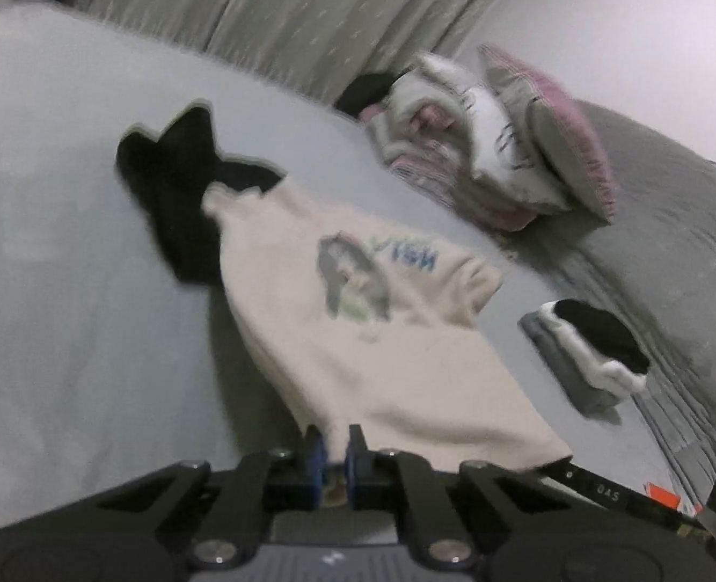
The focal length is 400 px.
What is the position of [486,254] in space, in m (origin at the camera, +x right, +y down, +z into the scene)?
(0.284, -0.086, 0.858)

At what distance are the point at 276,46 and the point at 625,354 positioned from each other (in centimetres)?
226.2

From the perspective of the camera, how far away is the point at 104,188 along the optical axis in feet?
0.92

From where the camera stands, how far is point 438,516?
6.6cm

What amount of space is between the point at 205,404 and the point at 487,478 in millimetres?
152

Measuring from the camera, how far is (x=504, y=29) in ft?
6.33

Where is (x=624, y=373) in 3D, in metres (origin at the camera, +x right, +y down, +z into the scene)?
(0.401, 0.109, 0.495)

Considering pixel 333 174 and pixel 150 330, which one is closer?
pixel 150 330

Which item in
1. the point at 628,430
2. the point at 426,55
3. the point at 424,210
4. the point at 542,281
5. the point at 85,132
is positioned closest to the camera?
the point at 85,132

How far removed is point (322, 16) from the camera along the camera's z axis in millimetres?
1913

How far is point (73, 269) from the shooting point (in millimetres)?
200

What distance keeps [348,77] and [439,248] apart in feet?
6.99

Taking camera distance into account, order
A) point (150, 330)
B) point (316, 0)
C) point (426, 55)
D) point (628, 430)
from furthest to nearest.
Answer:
1. point (316, 0)
2. point (426, 55)
3. point (628, 430)
4. point (150, 330)

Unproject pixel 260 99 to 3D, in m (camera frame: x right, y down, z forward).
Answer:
(-0.230, -0.479, 0.893)

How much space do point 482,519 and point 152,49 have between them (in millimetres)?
1250

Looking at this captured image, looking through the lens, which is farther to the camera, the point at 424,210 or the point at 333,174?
the point at 424,210

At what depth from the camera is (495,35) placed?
1.99 meters

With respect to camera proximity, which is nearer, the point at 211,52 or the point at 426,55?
the point at 426,55

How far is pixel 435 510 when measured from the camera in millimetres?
69

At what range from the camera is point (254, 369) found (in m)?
0.23

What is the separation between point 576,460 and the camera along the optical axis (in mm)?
382

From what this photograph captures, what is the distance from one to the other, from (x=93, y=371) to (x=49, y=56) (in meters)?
0.72

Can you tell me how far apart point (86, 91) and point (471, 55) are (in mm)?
2298
